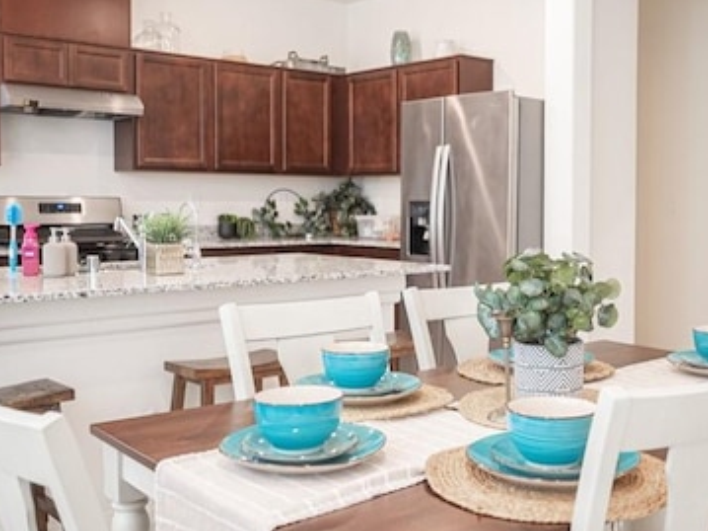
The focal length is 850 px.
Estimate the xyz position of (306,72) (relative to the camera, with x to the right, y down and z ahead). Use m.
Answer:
(-0.34, -1.41, 6.25)

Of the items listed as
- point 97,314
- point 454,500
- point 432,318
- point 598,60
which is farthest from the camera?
point 598,60

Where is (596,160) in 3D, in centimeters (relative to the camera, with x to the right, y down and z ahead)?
(138, -60, 471)

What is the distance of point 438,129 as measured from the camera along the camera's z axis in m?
5.05

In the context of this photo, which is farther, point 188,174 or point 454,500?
point 188,174

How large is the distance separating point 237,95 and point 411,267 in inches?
110

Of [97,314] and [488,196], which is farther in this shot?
[488,196]

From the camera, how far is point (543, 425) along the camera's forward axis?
50.4 inches

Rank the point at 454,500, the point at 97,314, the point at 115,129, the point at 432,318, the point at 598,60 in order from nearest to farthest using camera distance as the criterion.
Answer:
the point at 454,500 < the point at 432,318 < the point at 97,314 < the point at 598,60 < the point at 115,129

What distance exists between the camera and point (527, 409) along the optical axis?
54.0 inches

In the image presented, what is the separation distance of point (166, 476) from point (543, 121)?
146 inches

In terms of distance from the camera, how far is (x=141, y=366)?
3.05 m

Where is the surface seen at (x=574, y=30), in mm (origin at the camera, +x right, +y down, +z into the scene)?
(1201, -1280, 4493)

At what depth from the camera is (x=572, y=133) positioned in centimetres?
454

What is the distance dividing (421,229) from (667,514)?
13.6ft

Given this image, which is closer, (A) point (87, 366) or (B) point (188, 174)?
(A) point (87, 366)

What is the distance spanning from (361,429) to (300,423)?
17 centimetres

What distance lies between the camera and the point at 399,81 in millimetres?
5876

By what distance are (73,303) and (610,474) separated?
2.17 m

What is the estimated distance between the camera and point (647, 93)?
609 centimetres

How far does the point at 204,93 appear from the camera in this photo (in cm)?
578

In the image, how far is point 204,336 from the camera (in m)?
3.19

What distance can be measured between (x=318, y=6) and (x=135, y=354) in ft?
14.6
